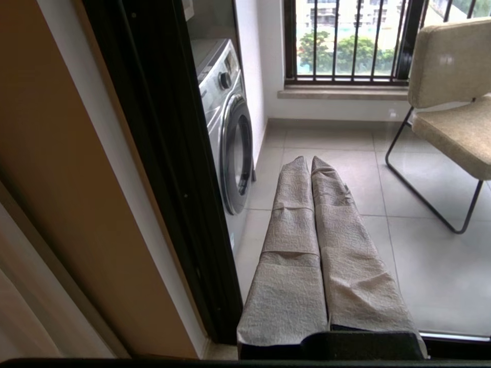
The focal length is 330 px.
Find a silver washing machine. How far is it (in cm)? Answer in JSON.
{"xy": [215, 55], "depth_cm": 116.0}
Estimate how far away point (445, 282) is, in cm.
138.2
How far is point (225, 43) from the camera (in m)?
1.259
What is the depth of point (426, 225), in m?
1.614
